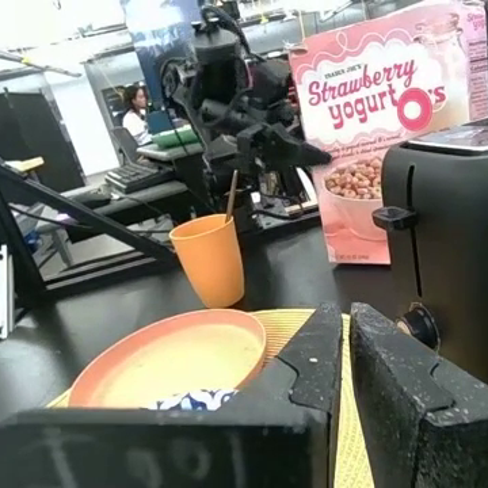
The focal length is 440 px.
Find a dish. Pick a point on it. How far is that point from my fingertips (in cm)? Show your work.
Where the fingertips would meet: at (349, 319), depth: about 10.9 cm
Dish: at (195, 351), depth: about 47.3 cm
Ahead = object depth - fingertip depth = 47.3 - 10.9 = 36.4 cm
Right of the fingertips: about -13.1 cm
Down from the fingertips: about 9.7 cm
Total distance = sqrt(ahead^2 + right^2 + down^2) = sqrt(36.4^2 + (-13.1)^2 + 9.7^2) = 39.9 cm
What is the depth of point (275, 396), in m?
0.06
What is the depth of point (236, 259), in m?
0.56
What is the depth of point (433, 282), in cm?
31.2
